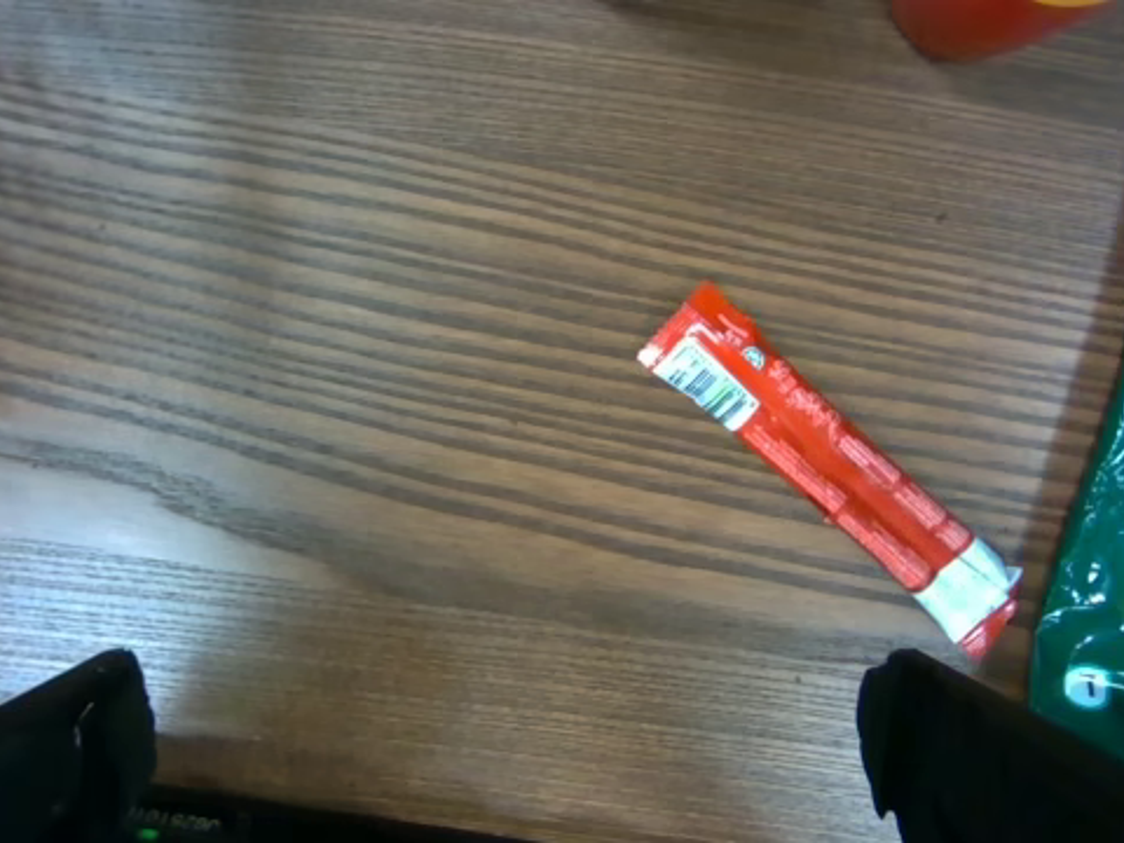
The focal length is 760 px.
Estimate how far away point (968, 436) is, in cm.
25.1
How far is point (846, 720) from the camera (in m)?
0.264
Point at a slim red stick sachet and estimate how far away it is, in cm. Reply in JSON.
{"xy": [827, 476], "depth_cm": 24.6}
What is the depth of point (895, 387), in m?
0.249
